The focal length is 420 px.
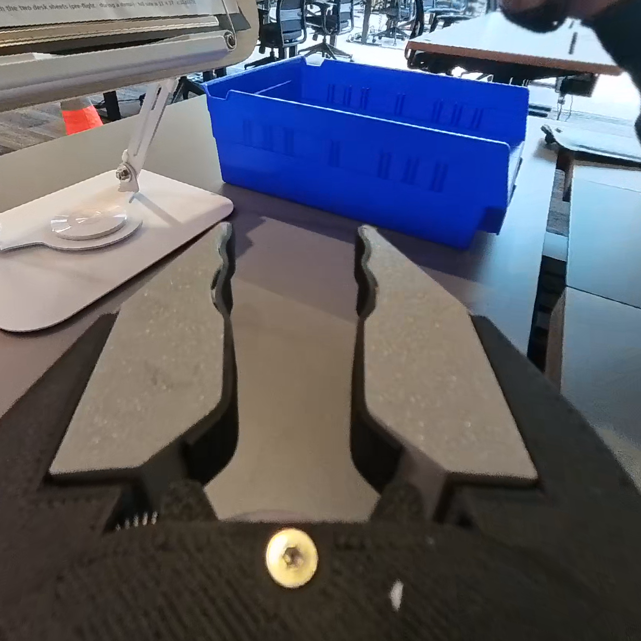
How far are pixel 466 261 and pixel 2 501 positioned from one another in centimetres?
35.6

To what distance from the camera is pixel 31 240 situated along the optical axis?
12.66 inches

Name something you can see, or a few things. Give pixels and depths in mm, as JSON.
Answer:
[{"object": "blue bin", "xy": [359, 155], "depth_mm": 350}, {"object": "document stand", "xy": [57, 253], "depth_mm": 320}]

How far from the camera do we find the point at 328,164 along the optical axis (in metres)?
0.37

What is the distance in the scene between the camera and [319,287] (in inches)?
12.69

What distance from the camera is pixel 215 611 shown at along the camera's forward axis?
0.05 metres

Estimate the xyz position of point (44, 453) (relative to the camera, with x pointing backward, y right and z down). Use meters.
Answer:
(-0.066, -0.043, 0.020)

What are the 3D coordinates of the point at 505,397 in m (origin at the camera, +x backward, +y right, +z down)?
(-0.079, 0.033, 0.013)

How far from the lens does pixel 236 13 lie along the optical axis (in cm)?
30.9

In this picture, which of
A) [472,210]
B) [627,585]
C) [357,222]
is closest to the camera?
[627,585]

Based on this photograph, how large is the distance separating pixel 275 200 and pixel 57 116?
3.23 meters

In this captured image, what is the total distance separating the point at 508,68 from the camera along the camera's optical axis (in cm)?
161.6

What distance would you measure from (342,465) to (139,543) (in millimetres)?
175

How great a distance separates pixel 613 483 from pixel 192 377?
0.226 feet

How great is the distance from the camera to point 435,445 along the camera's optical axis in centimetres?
7.1

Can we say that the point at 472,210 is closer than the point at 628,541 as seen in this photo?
No

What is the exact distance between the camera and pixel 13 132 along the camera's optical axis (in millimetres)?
2441
